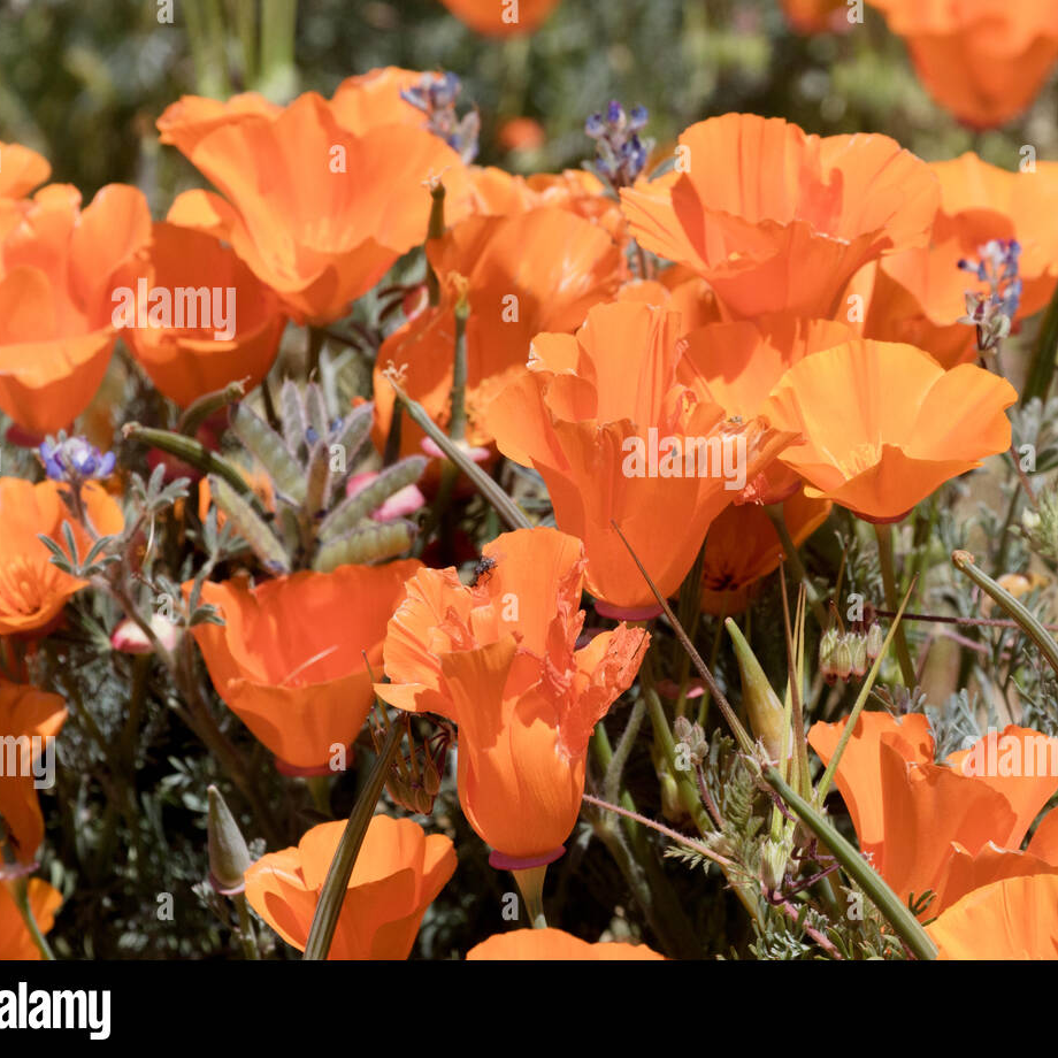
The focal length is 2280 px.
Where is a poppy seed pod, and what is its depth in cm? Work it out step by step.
Pixel: (224, 846)
Endpoints: (215, 784), (231, 894)
Size in pixels = sqrt((231 - 215)**2 + (894 - 784)**2) = 111 px
True size ~ 1.8 cm
Depth = focal length * true size / size in pixels = 2280 * 1.8 / 111 = 37.0 cm
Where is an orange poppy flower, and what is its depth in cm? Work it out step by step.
Pixel: (513, 684)
Endpoints: (498, 538), (534, 864)
Size in pixels = sqrt((534 - 498)**2 + (864 - 538)**2) = 328 px
True size ~ 5.1 cm
Depth = focal length * true size / size in pixels = 2280 * 5.1 / 328 = 35.5 cm
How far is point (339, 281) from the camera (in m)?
0.425
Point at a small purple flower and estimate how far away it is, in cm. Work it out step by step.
Pixel: (444, 112)
Endpoints: (421, 76), (475, 156)
Size in pixels = sqrt((475 - 421)**2 + (156 - 76)**2) = 97 px
True size ~ 2.0 cm
Depth = focal length * true size / size in pixels = 2280 * 2.0 / 97 = 47.0 cm
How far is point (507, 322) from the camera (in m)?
0.436
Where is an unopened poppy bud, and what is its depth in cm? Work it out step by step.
Pixel: (758, 696)
Endpoints: (733, 620), (779, 759)
Size in pixels = sqrt((779 - 733)**2 + (759 - 620)**2) = 146 px
True size ~ 2.4 cm
Depth = focal length * true size / size in pixels = 2280 * 2.4 / 146 = 37.5 cm
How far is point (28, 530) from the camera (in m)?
0.416
